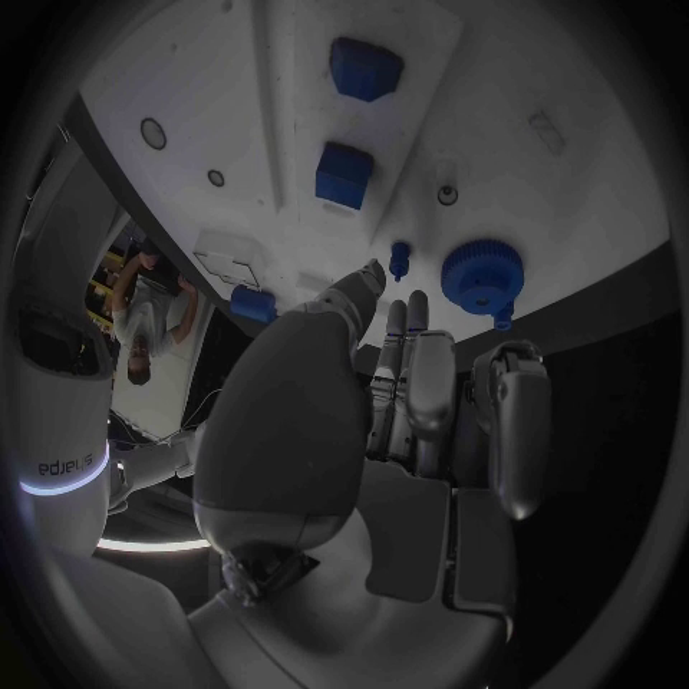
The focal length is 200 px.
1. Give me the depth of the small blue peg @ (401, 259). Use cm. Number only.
11.6
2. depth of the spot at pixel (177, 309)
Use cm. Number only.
113.9
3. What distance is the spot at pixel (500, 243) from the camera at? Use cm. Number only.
8.7
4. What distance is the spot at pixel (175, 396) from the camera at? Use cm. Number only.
111.4
